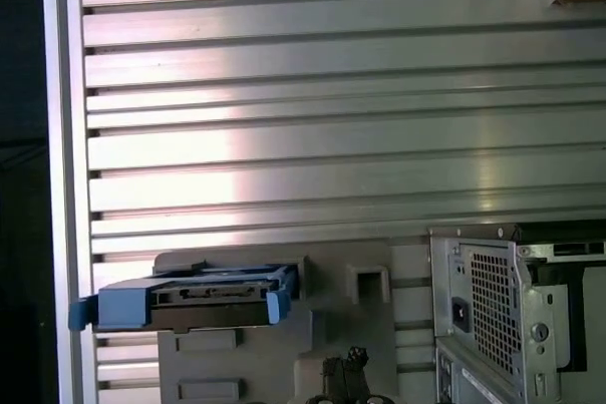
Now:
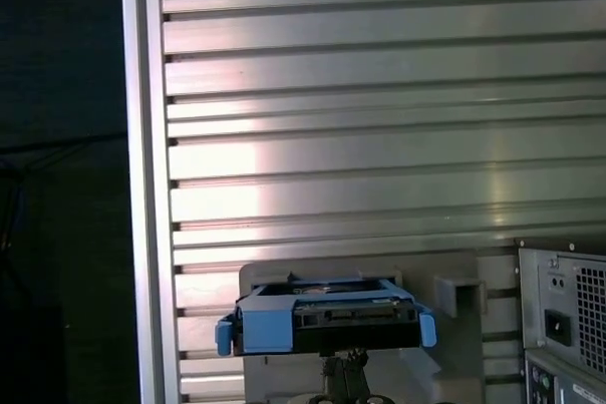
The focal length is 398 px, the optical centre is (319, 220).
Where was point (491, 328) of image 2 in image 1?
[405, 316]
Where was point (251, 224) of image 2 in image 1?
[173, 213]
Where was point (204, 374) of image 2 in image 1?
[122, 361]
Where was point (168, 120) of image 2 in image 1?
[87, 112]
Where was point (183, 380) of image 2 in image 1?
[100, 367]
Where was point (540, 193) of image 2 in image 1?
[454, 183]
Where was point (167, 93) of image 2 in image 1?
[86, 85]
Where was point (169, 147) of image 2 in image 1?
[88, 138]
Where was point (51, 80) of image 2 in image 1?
[27, 79]
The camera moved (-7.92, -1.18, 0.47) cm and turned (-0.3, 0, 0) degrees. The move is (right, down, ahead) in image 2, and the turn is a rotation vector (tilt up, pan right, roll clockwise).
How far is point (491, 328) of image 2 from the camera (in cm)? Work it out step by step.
Match in image 1: (405, 316)
Lens distortion: small
Corrected for the turn = (405, 316) rotated by (0.3, 0, 0) degrees = (405, 314)
Shift in x = 405 - 491 = -86 px
Pixels from centre = 405 - 319 = 86 px
Depth = (focal length · move right - pixels from centre · move ahead) / shift = (398 · (-7.92) - 86 · 0.47) / (-86) = (-3152.16 - 40.42) / (-86) = -3192.58 / (-86) = 37.1 cm
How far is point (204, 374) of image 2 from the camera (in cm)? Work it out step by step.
Match in image 1: (122, 361)
Lens distortion: small
Corrected for the turn = (122, 361) rotated by (0.3, 0, 0) degrees = (122, 359)
Shift in x = 122 - 204 = -82 px
Pixels from centre = 122 - 319 = -197 px
Depth = (focal length · move right - pixels from centre · move ahead) / shift = (398 · (-7.92) - (-197) · 0.47) / (-82) = (-3152.16 - (-92.59)) / (-82) = -3059.57 / (-82) = 37.3 cm
